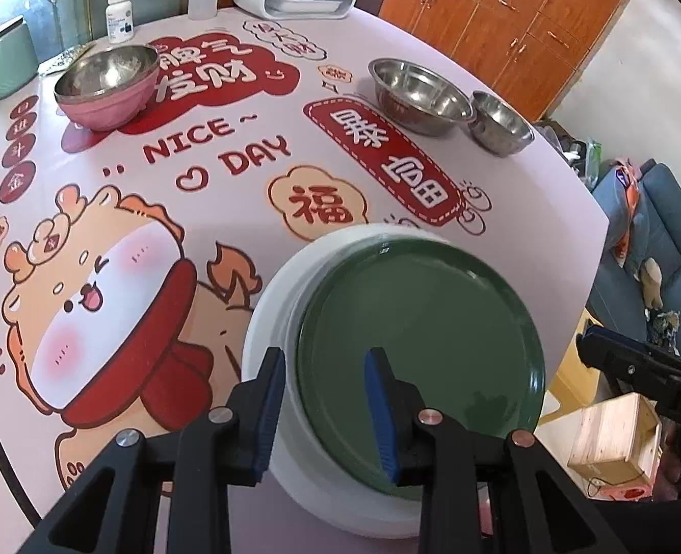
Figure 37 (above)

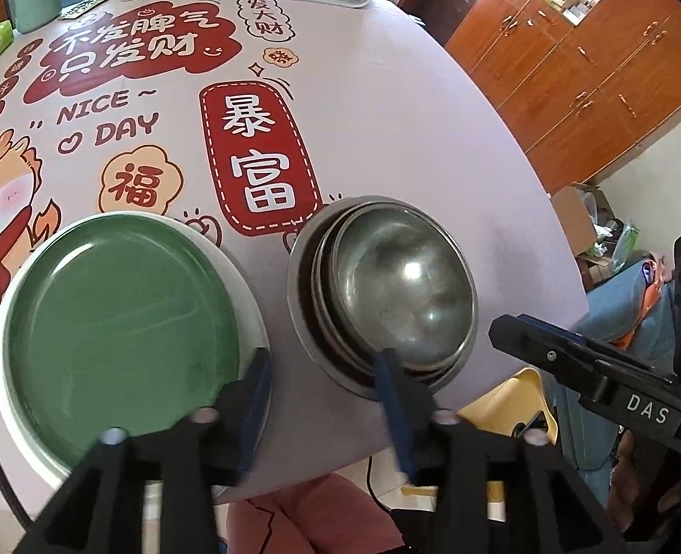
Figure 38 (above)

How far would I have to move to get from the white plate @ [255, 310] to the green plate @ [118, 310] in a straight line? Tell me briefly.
94 mm or so.
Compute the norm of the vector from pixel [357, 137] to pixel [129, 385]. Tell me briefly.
About 319 mm, straight-line.
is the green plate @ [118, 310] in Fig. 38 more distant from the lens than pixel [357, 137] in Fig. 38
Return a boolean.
False
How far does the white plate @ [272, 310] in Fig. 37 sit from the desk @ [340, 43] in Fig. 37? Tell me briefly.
Roughly 527 mm in a straight line.
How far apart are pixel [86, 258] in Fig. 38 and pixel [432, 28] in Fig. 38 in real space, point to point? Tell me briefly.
roughly 3289 mm
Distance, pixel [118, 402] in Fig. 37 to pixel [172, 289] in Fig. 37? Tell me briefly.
Looks like 85 mm.
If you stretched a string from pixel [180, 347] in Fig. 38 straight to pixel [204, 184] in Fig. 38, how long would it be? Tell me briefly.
Estimated: 145 mm.
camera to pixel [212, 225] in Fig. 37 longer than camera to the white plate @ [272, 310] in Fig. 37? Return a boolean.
True
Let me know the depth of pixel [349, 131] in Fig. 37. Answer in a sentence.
I'd estimate 320 mm.
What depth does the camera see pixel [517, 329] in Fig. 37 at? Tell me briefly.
201 mm, roughly.
